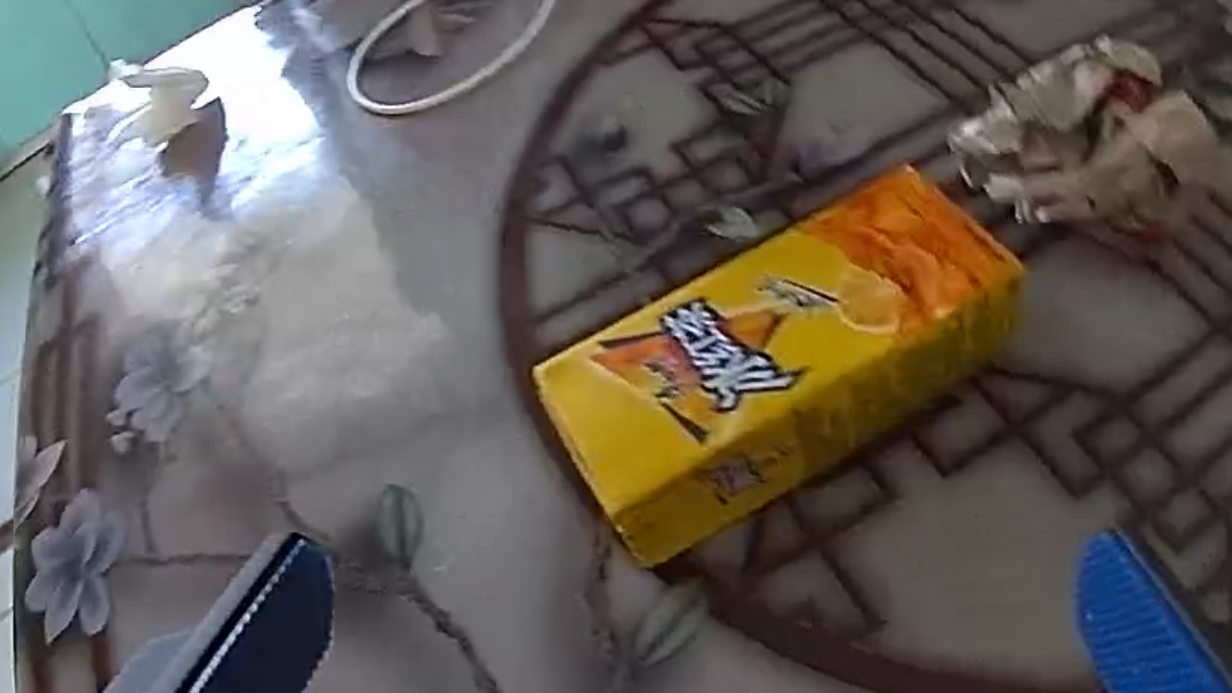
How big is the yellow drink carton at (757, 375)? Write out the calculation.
Actual span ≈ 13.2 cm
Edges: (582, 474), (996, 243)
Span in the image = sqrt((996 - 582)^2 + (474 - 243)^2) = 474 px
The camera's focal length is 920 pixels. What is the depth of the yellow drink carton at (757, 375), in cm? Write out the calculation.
Distance from the camera = focal length * actual span / span in the image = 920 * 13.2 / 474 = 25.6 cm
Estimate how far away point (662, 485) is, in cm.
22.5
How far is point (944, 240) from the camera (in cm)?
25.9
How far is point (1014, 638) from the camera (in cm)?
21.6
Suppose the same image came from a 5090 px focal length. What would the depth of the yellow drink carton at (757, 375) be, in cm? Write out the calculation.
Distance from the camera = focal length * actual span / span in the image = 5090 * 13.2 / 474 = 141.7 cm
